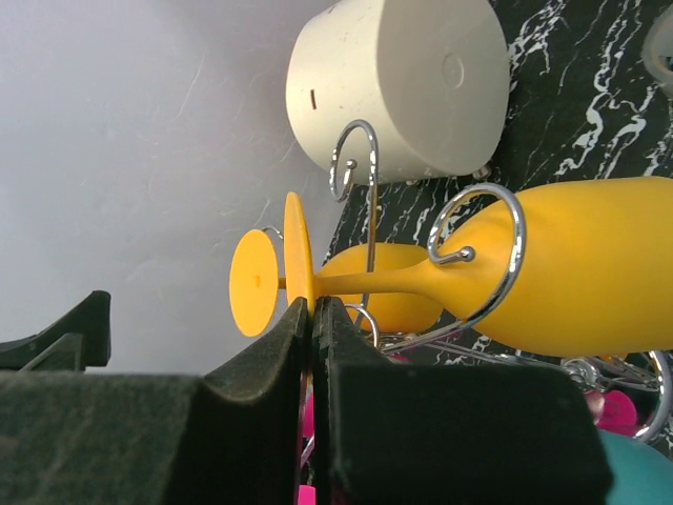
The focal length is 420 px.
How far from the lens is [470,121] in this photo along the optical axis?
0.488 metres

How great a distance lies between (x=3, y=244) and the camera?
57.7 centimetres

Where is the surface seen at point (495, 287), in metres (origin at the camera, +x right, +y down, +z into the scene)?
(0.061, 0.012, 0.158)

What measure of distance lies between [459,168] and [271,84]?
368 millimetres

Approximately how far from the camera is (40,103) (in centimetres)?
54.0

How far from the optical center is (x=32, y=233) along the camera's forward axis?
589 millimetres

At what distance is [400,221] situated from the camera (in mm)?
671

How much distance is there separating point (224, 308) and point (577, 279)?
711 millimetres

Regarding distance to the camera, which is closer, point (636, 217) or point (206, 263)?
point (636, 217)

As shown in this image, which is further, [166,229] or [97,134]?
[166,229]

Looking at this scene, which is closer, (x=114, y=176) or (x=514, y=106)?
(x=514, y=106)

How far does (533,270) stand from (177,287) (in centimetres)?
67.5

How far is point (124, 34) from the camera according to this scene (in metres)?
0.559

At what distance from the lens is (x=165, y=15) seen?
0.574 metres

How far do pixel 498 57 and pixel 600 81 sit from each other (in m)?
0.121

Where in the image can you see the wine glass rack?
(370, 225)

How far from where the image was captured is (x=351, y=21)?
1.398 feet

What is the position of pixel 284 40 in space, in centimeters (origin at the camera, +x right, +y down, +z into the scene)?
(-8.6, -35.0, 66.7)
